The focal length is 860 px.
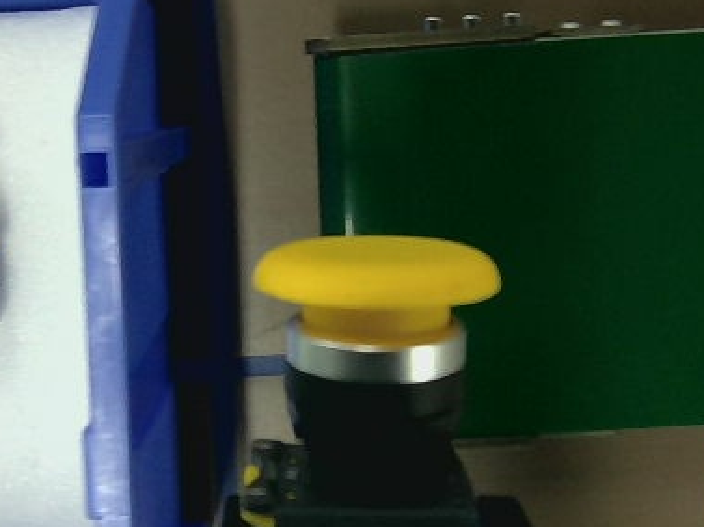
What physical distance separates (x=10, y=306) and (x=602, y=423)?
24.9 centimetres

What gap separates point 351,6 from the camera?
0.373 metres

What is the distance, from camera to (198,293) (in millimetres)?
397

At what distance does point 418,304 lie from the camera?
0.442 feet

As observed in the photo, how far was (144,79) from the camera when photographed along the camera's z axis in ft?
1.062

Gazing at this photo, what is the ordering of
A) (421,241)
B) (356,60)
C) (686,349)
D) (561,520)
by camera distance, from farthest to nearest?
(561,520)
(686,349)
(356,60)
(421,241)

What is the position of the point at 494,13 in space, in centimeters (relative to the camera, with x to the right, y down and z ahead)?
(6.2, -10.9, 37.5)

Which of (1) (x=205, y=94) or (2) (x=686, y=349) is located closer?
(2) (x=686, y=349)

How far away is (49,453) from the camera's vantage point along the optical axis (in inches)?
14.97

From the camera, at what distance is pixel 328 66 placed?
31.0cm

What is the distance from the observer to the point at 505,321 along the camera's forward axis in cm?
33.2

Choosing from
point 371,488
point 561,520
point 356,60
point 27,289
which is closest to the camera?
point 371,488

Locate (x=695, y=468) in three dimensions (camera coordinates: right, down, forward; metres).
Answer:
(0.164, 0.098, 0.423)

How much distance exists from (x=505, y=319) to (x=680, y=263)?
0.224ft

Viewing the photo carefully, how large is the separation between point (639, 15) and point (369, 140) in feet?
0.481

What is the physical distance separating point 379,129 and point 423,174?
0.023m

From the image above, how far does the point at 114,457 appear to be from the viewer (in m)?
0.266

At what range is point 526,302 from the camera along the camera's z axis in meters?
0.331

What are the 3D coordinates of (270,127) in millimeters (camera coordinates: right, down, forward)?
(-36, -61, 382)

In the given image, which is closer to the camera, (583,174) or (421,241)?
(421,241)

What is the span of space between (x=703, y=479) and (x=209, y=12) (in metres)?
0.318

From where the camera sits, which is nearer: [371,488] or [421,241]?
[371,488]

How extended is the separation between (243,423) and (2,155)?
16.4cm
